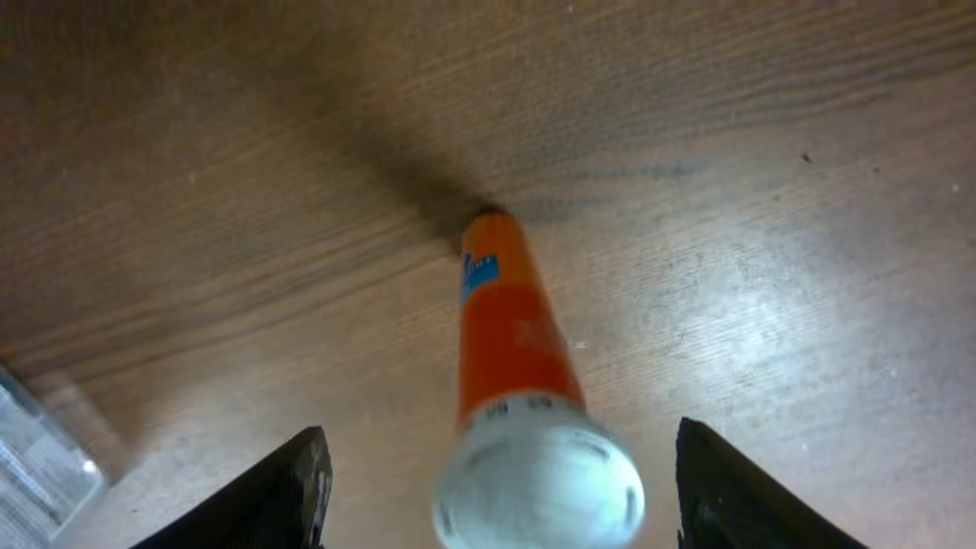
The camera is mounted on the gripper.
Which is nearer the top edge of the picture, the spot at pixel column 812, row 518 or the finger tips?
The finger tips are nearer the top of the picture than the spot at pixel column 812, row 518.
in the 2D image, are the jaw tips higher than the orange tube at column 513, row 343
No.
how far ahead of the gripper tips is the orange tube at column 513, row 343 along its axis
1.5 centimeters in the pointing direction.
